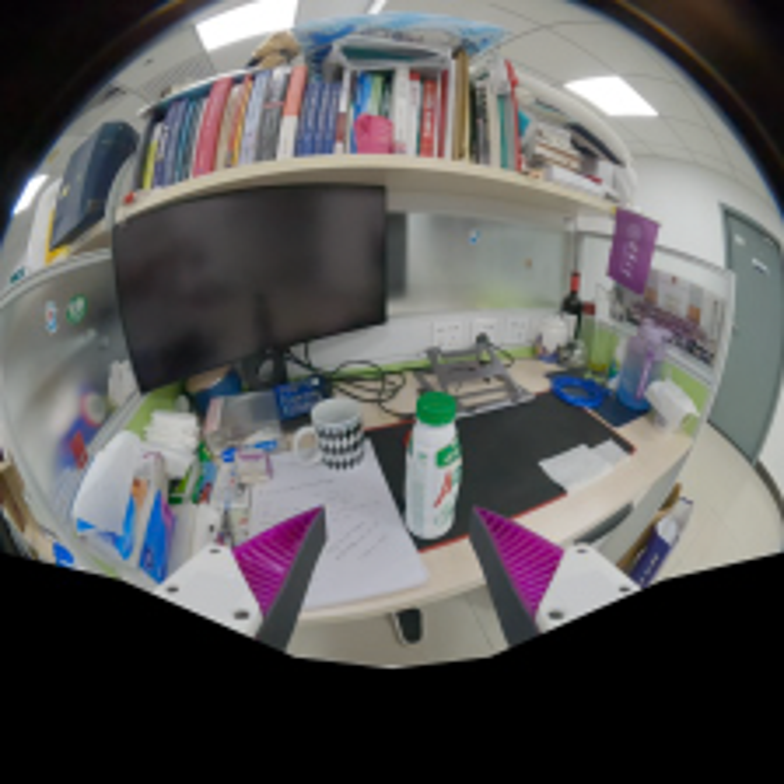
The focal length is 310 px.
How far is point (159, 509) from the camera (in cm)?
30.5
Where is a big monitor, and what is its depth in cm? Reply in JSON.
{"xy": [253, 278], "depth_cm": 49.1}
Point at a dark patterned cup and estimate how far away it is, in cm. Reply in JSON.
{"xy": [337, 435], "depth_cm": 44.7}
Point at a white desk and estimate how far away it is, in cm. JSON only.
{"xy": [589, 484], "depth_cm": 42.5}
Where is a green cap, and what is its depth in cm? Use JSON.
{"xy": [435, 411], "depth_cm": 29.9}
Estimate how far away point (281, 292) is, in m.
0.537
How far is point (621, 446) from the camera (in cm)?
49.4
